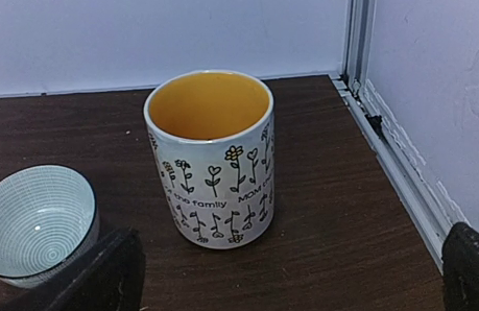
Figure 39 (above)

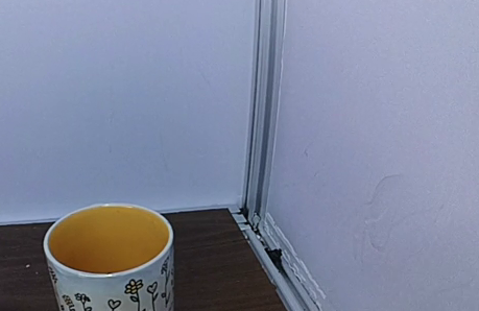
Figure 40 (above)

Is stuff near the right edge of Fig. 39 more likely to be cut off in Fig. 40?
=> no
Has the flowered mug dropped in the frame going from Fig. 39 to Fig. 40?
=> yes
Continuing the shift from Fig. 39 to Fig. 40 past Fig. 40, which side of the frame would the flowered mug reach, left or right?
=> left
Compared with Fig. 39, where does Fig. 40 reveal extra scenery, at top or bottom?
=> top
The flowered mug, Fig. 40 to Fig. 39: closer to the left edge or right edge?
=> right edge
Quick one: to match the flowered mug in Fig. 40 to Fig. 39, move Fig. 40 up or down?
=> up
